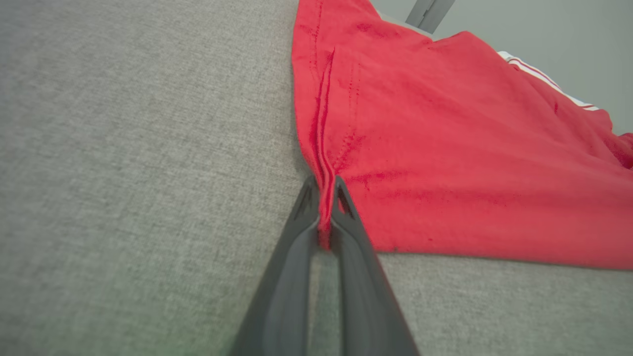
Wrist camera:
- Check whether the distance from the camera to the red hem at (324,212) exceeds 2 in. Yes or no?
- yes
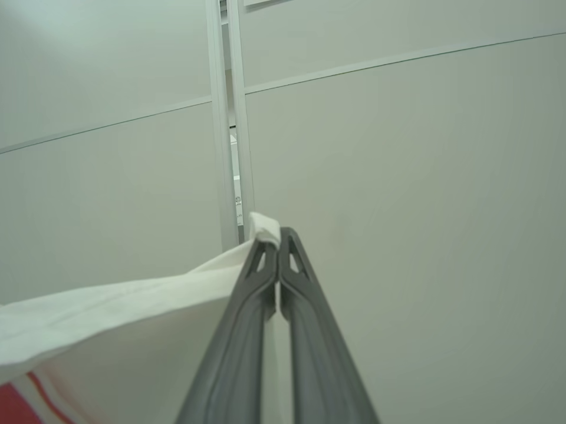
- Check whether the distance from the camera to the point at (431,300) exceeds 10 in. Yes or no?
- yes
